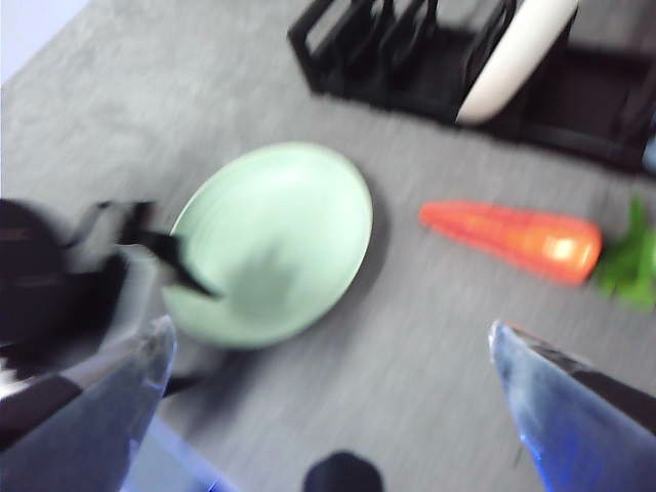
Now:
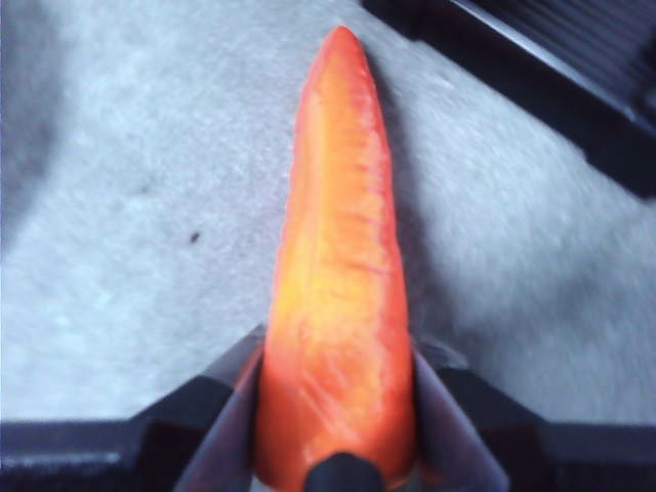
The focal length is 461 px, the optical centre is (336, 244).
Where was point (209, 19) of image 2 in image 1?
[432, 163]
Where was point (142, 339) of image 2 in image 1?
[449, 274]
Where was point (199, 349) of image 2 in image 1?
[472, 272]
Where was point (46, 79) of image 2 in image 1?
[378, 199]
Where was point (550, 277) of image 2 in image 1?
[603, 216]
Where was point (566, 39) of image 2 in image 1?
[580, 131]
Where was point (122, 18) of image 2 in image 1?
[398, 171]
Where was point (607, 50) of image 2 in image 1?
[598, 131]
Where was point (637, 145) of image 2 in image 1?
[619, 160]
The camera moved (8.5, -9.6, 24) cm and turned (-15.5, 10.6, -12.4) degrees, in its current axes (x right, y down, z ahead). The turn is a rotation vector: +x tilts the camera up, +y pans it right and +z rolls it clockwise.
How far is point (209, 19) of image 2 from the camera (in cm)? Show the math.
Match in image 1: (432, 163)
Lens distortion: small
Without the rotation = (432, 163) rotated by (15.5, -10.6, 12.4) degrees = (380, 45)
Shift in x = 380 - 209 = 171 px
Pixels from centre = 380 - 336 = 44 px
Depth = (focal length × move right - pixels from centre × move ahead) / shift = (461 × 8.5 - 44 × 24) / 171 = (3918.5 - 1056) / 171 = 2862.5 / 171 = 16.7 cm
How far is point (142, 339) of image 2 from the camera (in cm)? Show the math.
Match in image 1: (449, 274)
Lens distortion: small
Without the rotation = (449, 274) rotated by (15.5, -10.6, 12.4) degrees = (367, 164)
Shift in x = 367 - 142 = 225 px
Pixels from centre = 367 - 336 = 31 px
Depth = (focal length × move right - pixels from centre × move ahead) / shift = (461 × 8.5 - 31 × 24) / 225 = (3918.5 - 744) / 225 = 3174.5 / 225 = 14.1 cm
